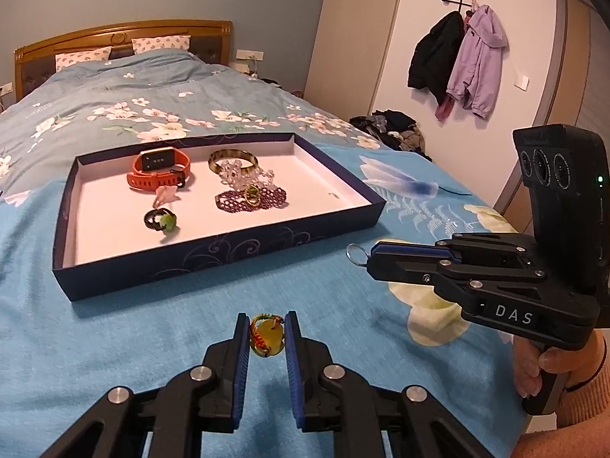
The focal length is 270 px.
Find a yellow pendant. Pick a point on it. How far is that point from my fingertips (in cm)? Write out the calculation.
Where the fingertips would meet: at (264, 322), depth ≈ 13.1 cm
Yellow pendant: at (265, 336), depth ≈ 11.8 cm
Forward = object depth - fingertip depth = 11.8 - 13.1 = -1.3 cm
Right of the fingertips ≈ 0.0 cm
Down from the fingertips ≈ 0.3 cm
Distance = √(forward² + right² + down²) = √((-1.3)² + 0.0² + 0.3²) = 1.3 cm
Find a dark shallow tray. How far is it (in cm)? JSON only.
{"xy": [218, 250], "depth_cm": 19.0}
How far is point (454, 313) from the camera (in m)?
0.20
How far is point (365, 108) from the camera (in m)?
1.82
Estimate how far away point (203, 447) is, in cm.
10.8
